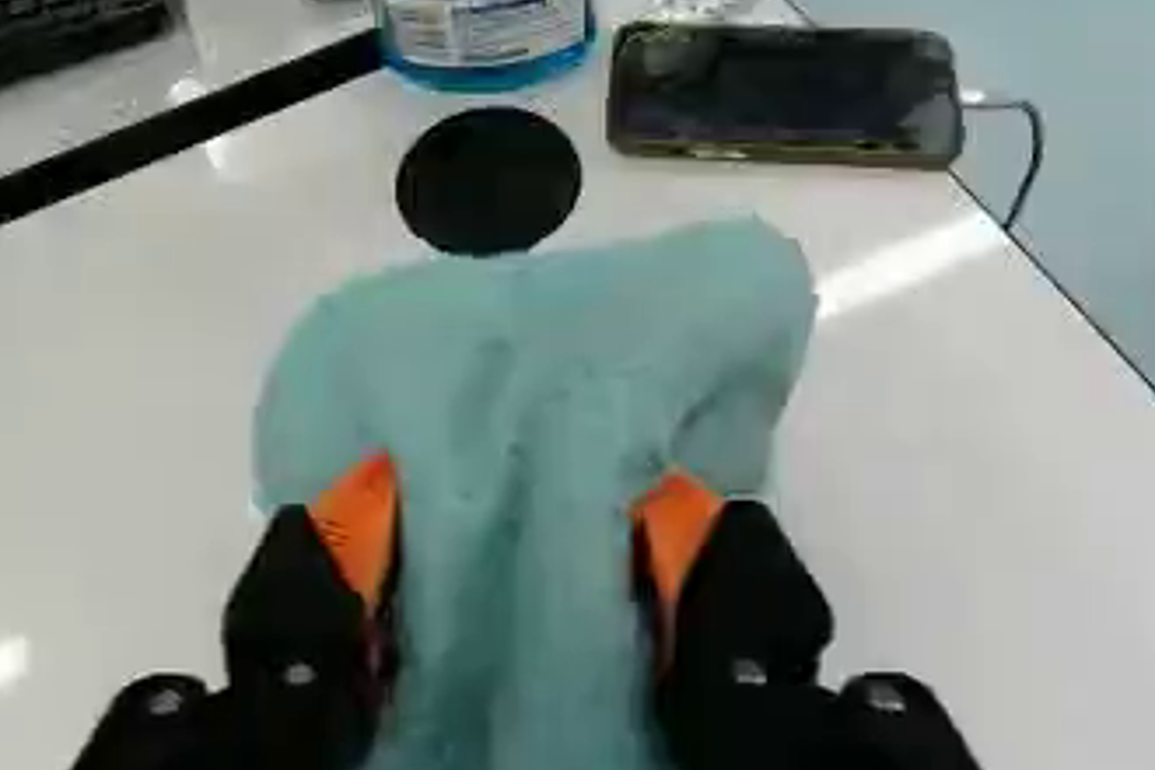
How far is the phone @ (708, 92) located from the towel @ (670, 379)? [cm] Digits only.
29.7

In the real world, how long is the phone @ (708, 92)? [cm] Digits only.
16.1

